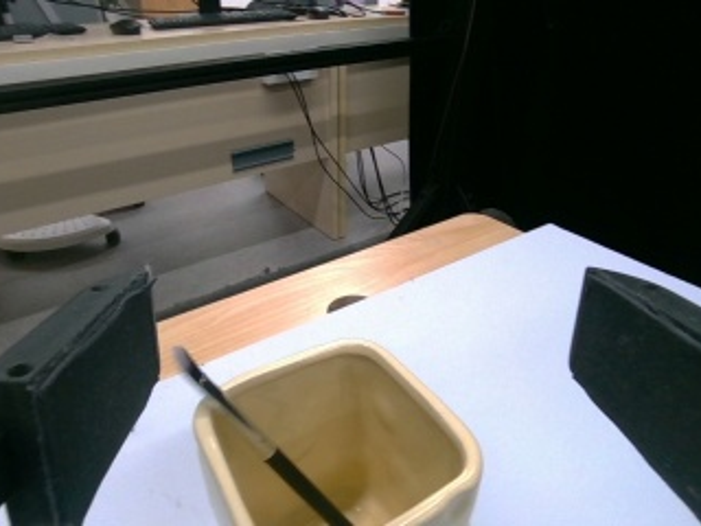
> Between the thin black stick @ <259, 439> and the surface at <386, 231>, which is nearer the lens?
the thin black stick @ <259, 439>
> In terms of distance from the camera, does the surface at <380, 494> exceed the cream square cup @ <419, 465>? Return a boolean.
true
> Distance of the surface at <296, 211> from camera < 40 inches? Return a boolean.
false
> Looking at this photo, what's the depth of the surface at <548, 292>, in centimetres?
roughly 42.5 centimetres
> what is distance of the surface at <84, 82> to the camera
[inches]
roughly 32.3 inches
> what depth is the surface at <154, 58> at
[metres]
roughly 1.089 metres
